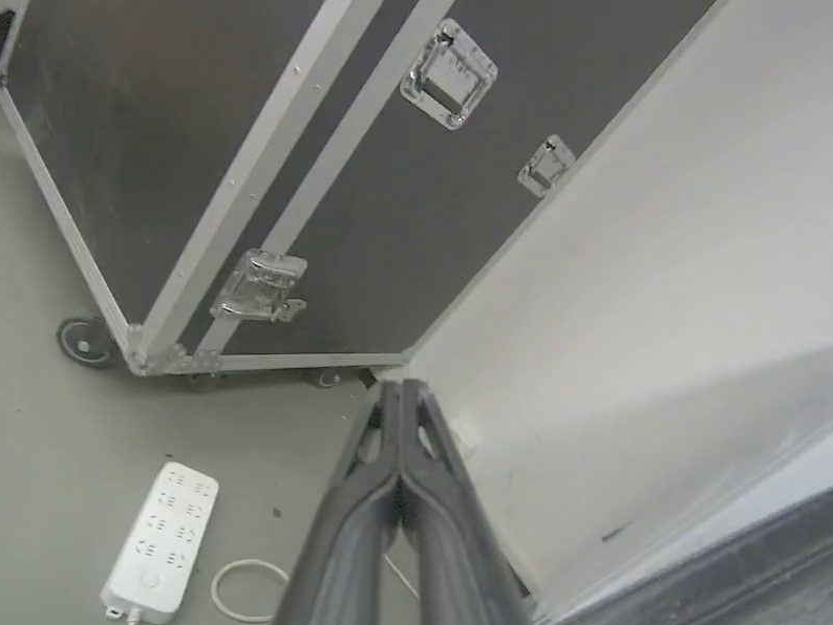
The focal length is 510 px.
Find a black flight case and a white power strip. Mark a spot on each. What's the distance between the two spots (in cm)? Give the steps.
Black flight case: at (177, 157), depth ≈ 75.4 cm
White power strip: at (162, 535), depth ≈ 73.5 cm
Gap across the image ≈ 55.6 cm
Depth gap = 75.4 - 73.5 = 1.9 cm
Total distance = sqrt(gap across the image^2 + depth gap^2) = sqrt(55.6^2 + 1.9^2) = 55.6 cm
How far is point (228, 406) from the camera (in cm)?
106.1
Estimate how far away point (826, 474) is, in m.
0.465
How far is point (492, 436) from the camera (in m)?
1.243
